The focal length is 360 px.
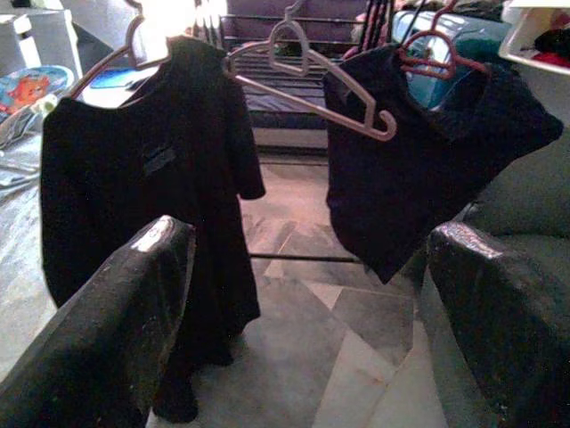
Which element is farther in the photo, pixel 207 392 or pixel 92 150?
pixel 207 392

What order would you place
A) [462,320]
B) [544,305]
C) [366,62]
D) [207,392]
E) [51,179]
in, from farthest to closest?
[207,392] > [366,62] > [51,179] > [462,320] > [544,305]

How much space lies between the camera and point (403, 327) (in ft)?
3.42

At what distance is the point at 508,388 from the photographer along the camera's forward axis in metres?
0.07

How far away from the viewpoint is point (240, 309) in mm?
881

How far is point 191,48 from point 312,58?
18.1 cm

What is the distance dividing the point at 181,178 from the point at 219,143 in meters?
0.11

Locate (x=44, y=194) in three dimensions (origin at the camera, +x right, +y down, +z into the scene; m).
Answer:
(-0.258, -0.016, 0.385)

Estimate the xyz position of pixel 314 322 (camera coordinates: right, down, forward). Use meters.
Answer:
(0.083, 0.321, 1.036)

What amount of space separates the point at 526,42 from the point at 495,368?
1.00 m

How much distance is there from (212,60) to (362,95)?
24.8 cm

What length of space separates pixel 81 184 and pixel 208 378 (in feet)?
2.13

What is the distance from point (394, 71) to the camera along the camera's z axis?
505 mm

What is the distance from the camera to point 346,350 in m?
0.97

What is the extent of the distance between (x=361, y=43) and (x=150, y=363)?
1.34m

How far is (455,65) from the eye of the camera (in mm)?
510

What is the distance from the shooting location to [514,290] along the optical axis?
6.8 cm

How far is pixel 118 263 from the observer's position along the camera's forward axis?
0.07 metres

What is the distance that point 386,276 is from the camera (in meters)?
0.70

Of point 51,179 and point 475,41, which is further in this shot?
point 475,41

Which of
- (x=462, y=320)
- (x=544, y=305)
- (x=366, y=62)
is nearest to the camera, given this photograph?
(x=544, y=305)

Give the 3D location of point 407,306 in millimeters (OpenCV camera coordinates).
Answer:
(370, 293, 1100)
